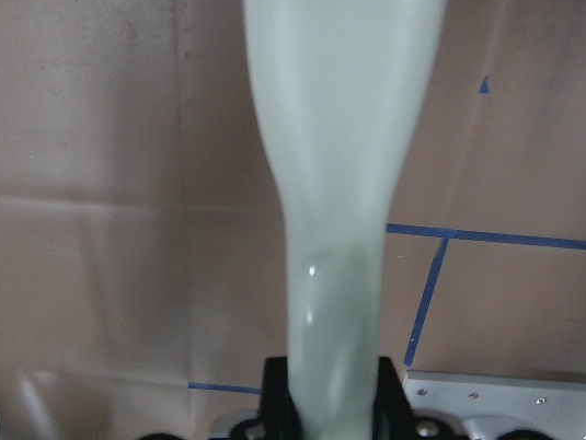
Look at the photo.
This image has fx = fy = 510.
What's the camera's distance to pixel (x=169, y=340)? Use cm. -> 57cm
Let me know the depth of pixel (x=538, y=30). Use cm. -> 39cm
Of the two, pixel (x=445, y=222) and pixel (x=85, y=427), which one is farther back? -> Pixel (x=85, y=427)
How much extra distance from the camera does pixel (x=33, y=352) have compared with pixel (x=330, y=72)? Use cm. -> 48cm
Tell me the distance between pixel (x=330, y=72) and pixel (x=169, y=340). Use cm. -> 51cm
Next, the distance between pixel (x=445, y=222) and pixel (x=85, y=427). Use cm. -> 52cm
